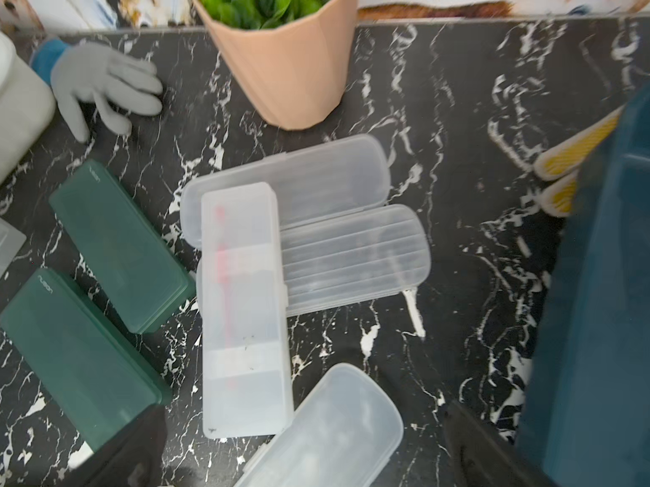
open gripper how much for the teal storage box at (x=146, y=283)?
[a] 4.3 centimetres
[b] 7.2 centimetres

b

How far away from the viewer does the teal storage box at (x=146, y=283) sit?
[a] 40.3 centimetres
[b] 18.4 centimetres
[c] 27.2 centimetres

c

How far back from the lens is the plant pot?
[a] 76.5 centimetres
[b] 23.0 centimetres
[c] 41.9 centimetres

b

